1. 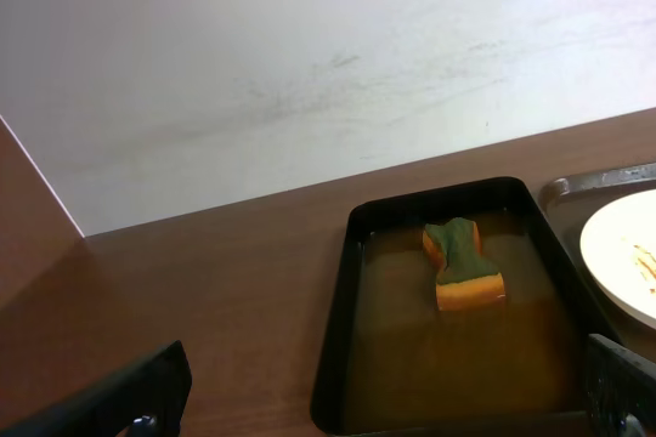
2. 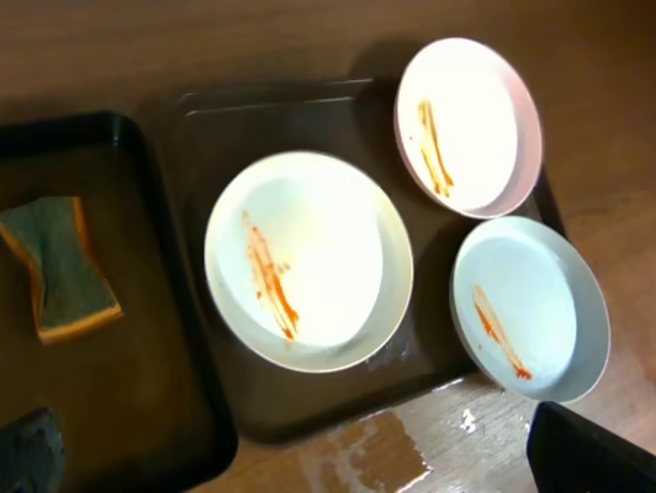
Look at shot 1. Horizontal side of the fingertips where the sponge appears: right
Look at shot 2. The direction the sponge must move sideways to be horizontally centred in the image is right.
